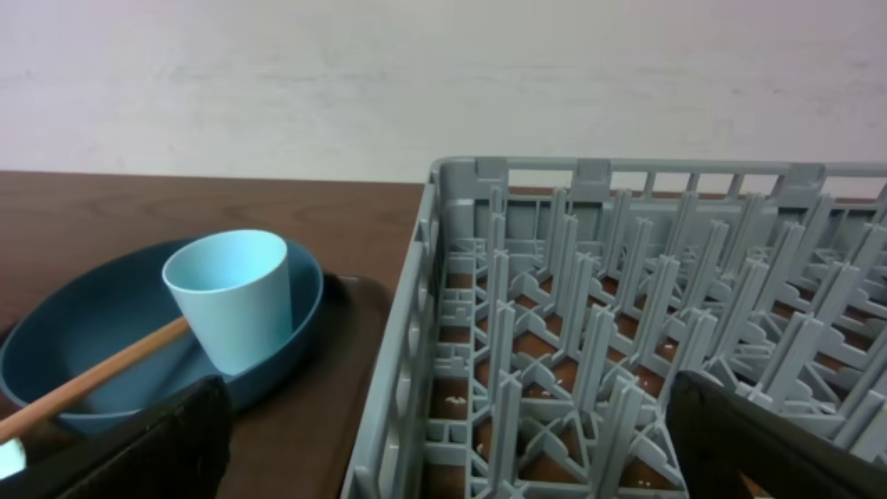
If someone wants to set a spoon beside the light blue cup on the same side as the gripper, which side, right or left, in the camera's view should they use? Answer: Right.
Is the light blue cup's pixel x-coordinate less than half the image width? Answer: Yes.
